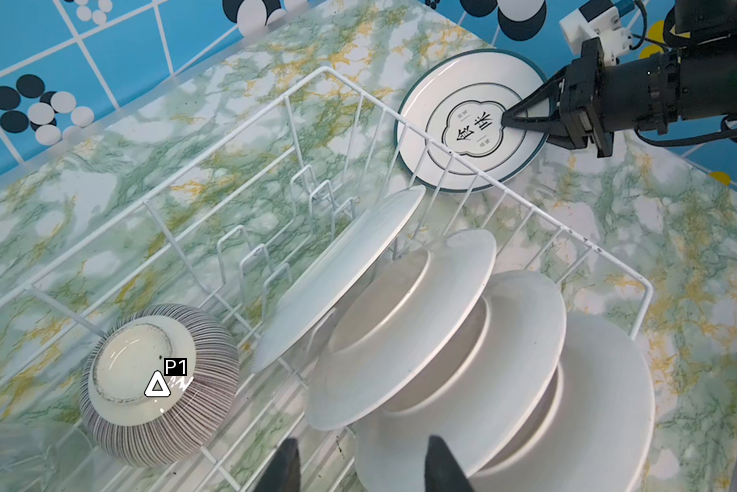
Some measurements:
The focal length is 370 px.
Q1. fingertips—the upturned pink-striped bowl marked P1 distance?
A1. Approx. 20.3 cm

